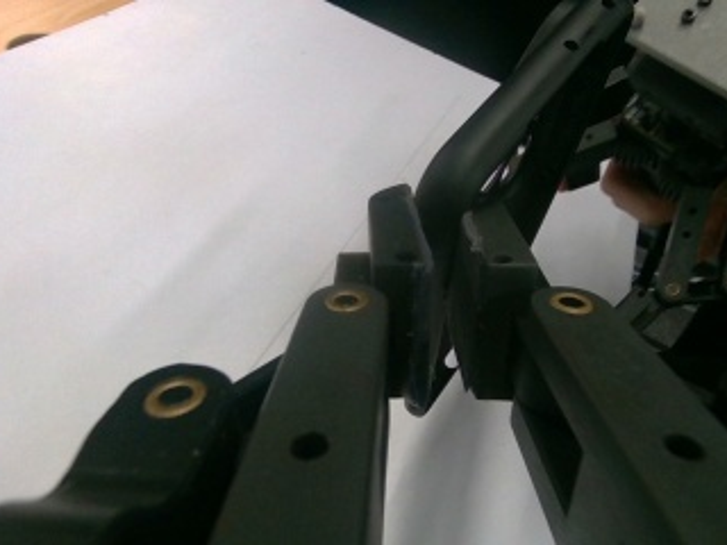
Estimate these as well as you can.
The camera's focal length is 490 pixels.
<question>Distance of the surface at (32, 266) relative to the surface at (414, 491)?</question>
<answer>I get 23.9 centimetres.</answer>
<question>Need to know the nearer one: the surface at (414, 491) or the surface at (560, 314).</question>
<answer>The surface at (560, 314), by the look of it.</answer>
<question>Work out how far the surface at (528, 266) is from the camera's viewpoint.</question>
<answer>The depth is 8.4 centimetres.</answer>
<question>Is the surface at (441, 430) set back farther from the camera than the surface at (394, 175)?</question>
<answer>no</answer>
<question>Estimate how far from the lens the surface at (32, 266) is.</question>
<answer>That's 28.3 centimetres.</answer>
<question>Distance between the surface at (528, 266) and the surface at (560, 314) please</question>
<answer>That's roughly 1.2 centimetres.</answer>
